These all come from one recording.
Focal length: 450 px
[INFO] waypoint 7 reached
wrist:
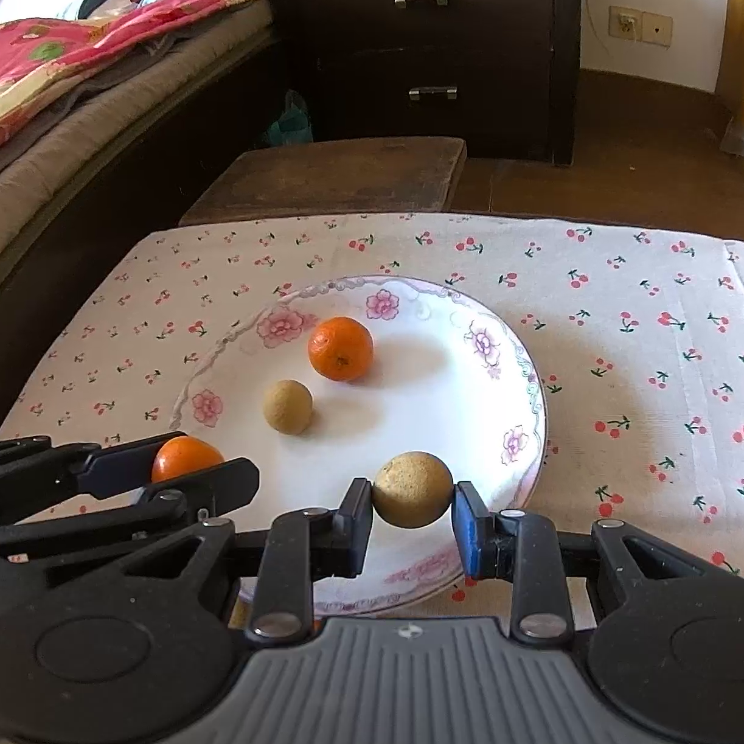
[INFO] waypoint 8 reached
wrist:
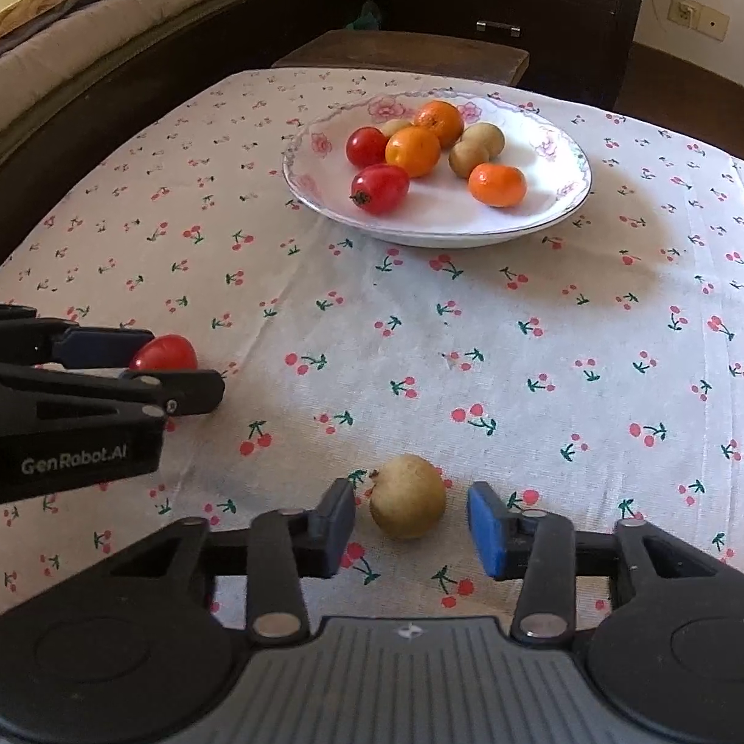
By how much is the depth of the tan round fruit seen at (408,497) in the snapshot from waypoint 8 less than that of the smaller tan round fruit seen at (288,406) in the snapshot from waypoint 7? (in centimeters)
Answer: 8.7 cm.
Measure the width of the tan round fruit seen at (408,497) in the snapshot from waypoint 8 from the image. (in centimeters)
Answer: Roughly 2.5 cm.
